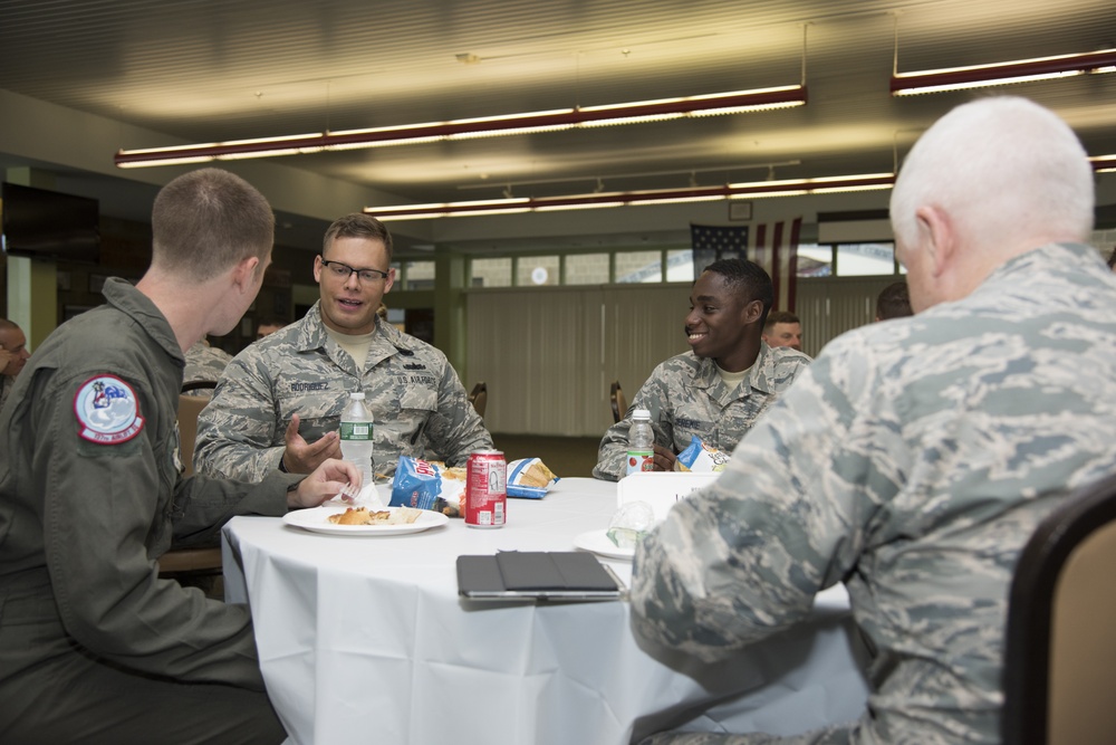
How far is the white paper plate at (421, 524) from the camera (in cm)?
180.8
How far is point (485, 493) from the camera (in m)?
1.872
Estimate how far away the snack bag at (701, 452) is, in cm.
220.4
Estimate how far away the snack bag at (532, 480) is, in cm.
236.7
